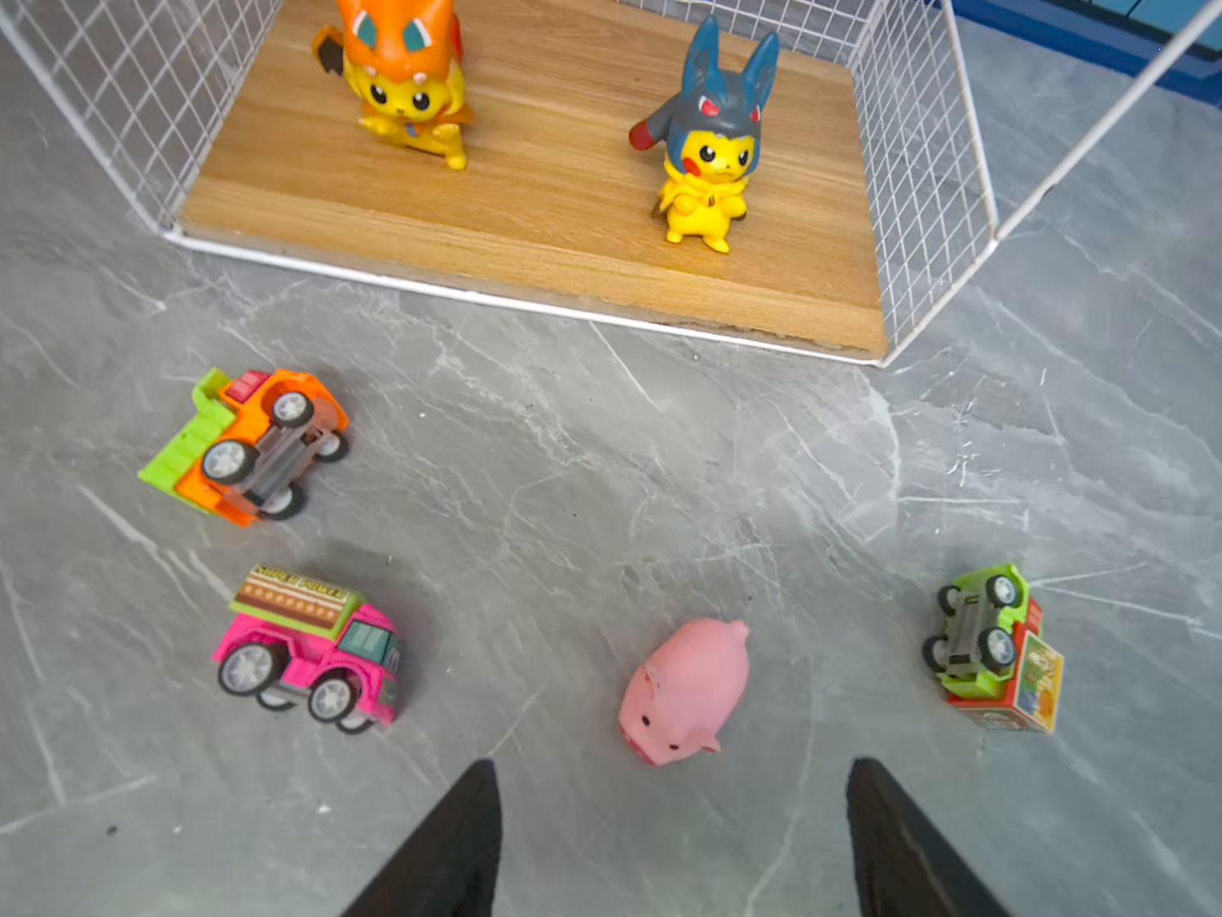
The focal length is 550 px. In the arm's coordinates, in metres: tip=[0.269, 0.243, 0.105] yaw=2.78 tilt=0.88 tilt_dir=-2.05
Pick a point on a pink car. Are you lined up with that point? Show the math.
Pink car: at (307, 650)
Going straight down, the gripper lands at: (625, 756)
Error right in the picture ≈ -0.093 m
Error up in the picture ≈ 0.027 m
Picture right, in the arm's axes = (cos(yaw), sin(yaw)) = (cos(2.78), sin(2.78)) = (-0.935, 0.354)
Picture up, in the arm's axes = (-sin(yaw), cos(yaw)) = (-0.354, -0.935)
Move = error right × picture right + error up × picture up = -0.093 × (-0.935, 0.354) + 0.027 × (-0.354, -0.935) = (0.077, -0.058) m
Goal = tip + move = (0.269, 0.243) + (0.077, -0.058) = (0.346, 0.185) m
Distance to move = √(0.077² + (-0.058)²) = 0.096 m
Lined up (within 0.02 m)? 0.096 ≥ 0.02, so no
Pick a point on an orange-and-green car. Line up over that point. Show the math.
Orange-and-green car: at (250, 446)
Going straight down, the gripper lands at: (625, 756)
Error right in the picture ≈ -0.118 m
Error up in the picture ≈ 0.081 m
Picture right, in the arm's axes = (cos(yaw), sin(yaw)) = (cos(2.78), sin(2.78)) = (-0.935, 0.354)
Picture up, in the arm's axes = (-sin(yaw), cos(yaw)) = (-0.354, -0.935)
Move = error right × picture right + error up × picture up = -0.118 × (-0.935, 0.354) + 0.081 × (-0.354, -0.935) = (0.082, -0.118) m
Goal = tip + move = (0.269, 0.243) + (0.082, -0.118) = (0.351, 0.125) m
Distance to move = √(0.082² + (-0.118)²) = 0.144 m
Lined up before the move (within 0.02 m)? 0.144 ≥ 0.02, so no
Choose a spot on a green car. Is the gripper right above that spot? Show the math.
Green car: at (995, 650)
Going straight down, the gripper lands at: (625, 756)
Error right in the picture ≈ 0.126 m
Error up in the picture ≈ 0.031 m
Picture right, in the arm's axes = (cos(yaw), sin(yaw)) = (cos(2.78), sin(2.78)) = (-0.935, 0.354)
Picture up, in the arm's axes = (-sin(yaw), cos(yaw)) = (-0.354, -0.935)
Move = error right × picture right + error up × picture up = 0.126 × (-0.935, 0.354) + 0.031 × (-0.354, -0.935) = (-0.129, 0.016) m
Goal = tip + move = (0.269, 0.243) + (-0.129, 0.016) = (0.140, 0.259) m
Distance to move = √((-0.129)² + 0.016²) = 0.130 m
Lined up (within 0.02 m)? 0.130 ≥ 0.02, so no
